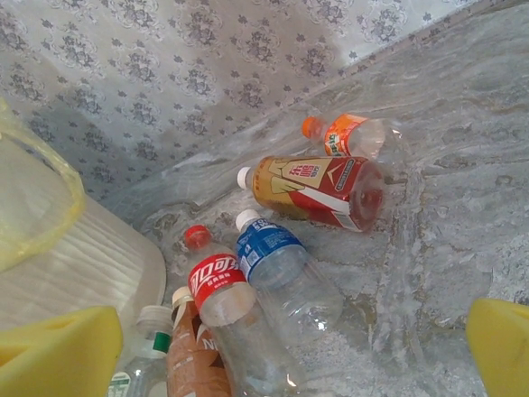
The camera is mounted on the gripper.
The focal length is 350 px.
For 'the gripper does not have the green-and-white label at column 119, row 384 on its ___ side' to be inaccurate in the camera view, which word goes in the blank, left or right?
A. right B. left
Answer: B
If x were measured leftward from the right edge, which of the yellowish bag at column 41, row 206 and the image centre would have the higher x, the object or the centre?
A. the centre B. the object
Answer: B
